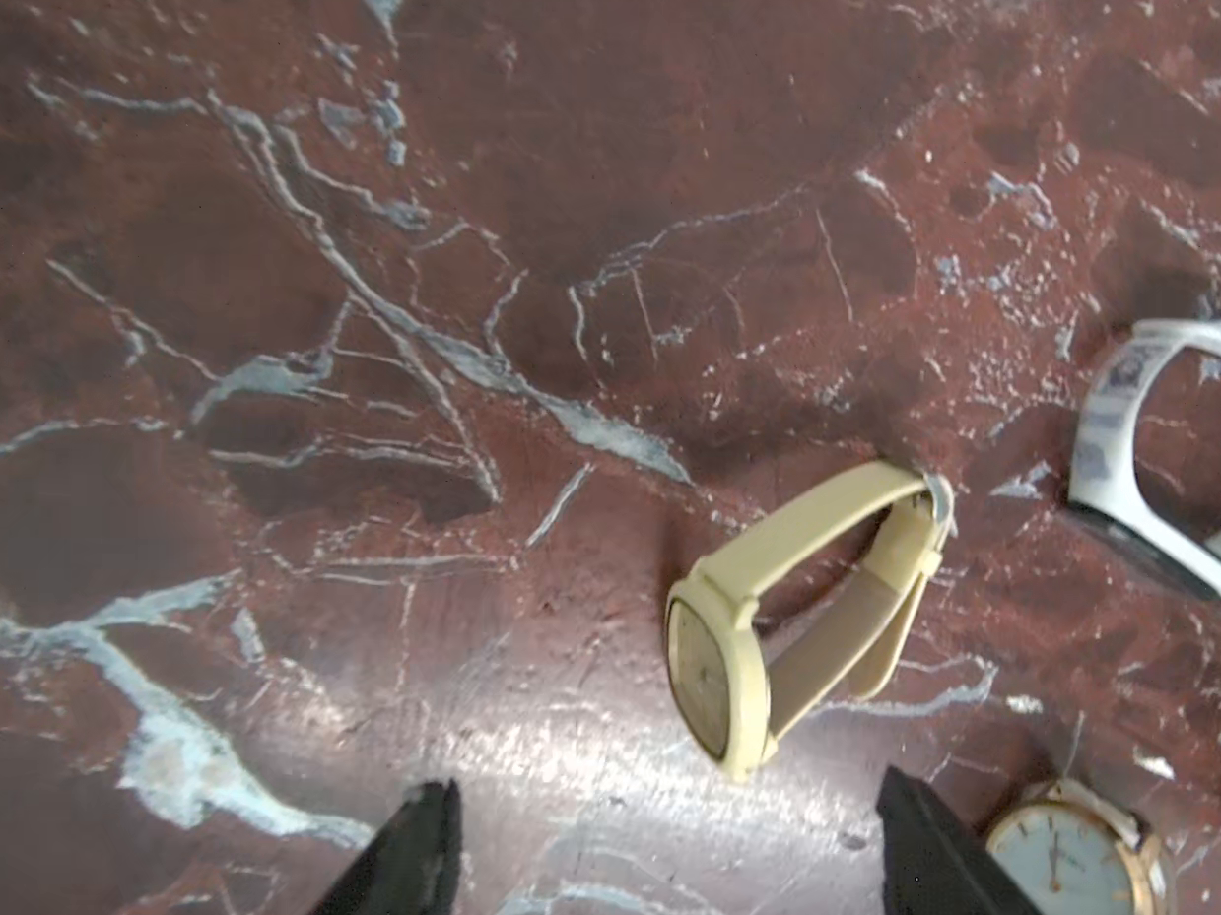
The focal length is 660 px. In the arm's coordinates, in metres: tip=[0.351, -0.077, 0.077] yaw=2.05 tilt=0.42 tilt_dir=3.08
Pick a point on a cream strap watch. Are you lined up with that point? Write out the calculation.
Cream strap watch: pixel (702, 673)
Spot straight below the gripper: (610, 633)
Error right in the image ≈ 0.016 m
Error up in the image ≈ -0.002 m
Image right, in the arm's axes = (cos(yaw), sin(yaw)) = (cos(2.05), sin(2.05)) = (-0.461, 0.887)
Image up, in the arm's axes = (-sin(yaw), cos(yaw)) = (-0.887, -0.461)
Move = error right × image right + error up × image up = 0.016 × (-0.461, 0.887) + (-0.002) × (-0.887, -0.461) = (-0.006, 0.015) m
Goal = tip + move = (0.351, -0.077) + (-0.006, 0.015) = (0.345, -0.062) m
Distance to move = √((-0.006)² + 0.015²) = 0.016 m
Lined up (within 0.02 m)? 0.016 < 0.02, so yes
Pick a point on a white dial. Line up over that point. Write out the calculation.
White dial: pixel (1065, 889)
Spot straight below the gripper: (610, 633)
Error right in the image ≈ 0.105 m
Error up in the image ≈ -0.062 m
Image right, in the arm's axes = (cos(yaw), sin(yaw)) = (cos(2.05), sin(2.05)) = (-0.461, 0.887)
Image up, in the arm's axes = (-sin(yaw), cos(yaw)) = (-0.887, -0.461)
Move = error right × image right + error up × image up = 0.105 × (-0.461, 0.887) + (-0.062) × (-0.887, -0.461) = (0.007, 0.122) m
Goal = tip + move = (0.351, -0.077) + (0.007, 0.122) = (0.358, 0.045) m
Distance to move = √(0.007² + 0.122²) = 0.122 m
Lined up already (within 0.02 m)? 0.122 ≥ 0.02, so no
